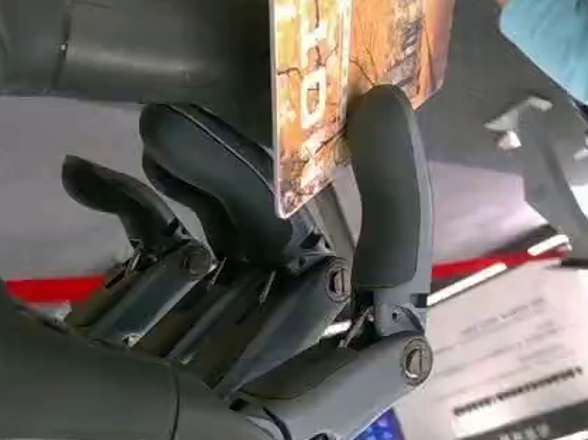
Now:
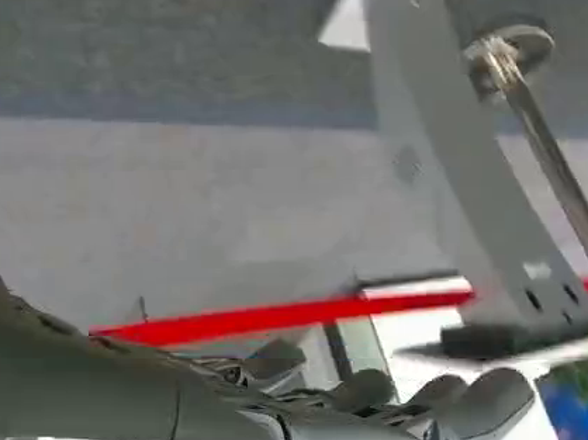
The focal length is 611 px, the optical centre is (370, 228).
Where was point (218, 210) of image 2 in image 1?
out of view
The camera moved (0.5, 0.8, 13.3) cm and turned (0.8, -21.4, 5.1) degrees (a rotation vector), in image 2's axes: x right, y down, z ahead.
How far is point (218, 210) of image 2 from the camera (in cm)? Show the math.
Same point in image 1: out of view, so can't triangulate
Depth by eye: about 232.4 cm
